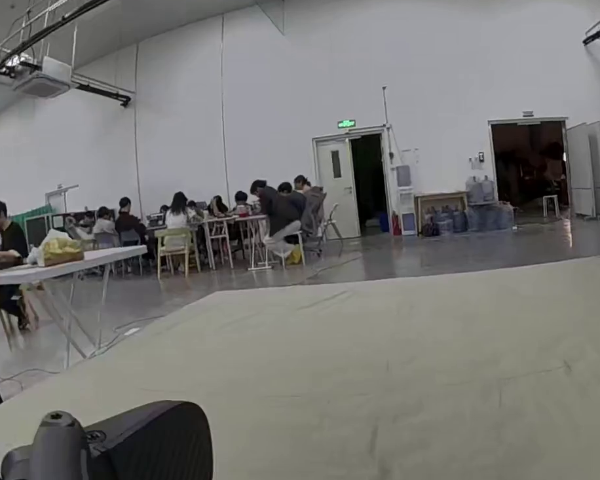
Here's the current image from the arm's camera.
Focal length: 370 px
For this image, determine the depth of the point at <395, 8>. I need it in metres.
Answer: 6.468 metres
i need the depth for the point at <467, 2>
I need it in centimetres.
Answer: 603.0 centimetres
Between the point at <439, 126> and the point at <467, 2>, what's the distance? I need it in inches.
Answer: 109.9 inches
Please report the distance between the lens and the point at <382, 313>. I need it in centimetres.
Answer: 103.0 centimetres
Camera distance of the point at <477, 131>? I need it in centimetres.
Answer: 634.3 centimetres
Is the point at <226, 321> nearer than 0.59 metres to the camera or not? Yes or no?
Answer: no
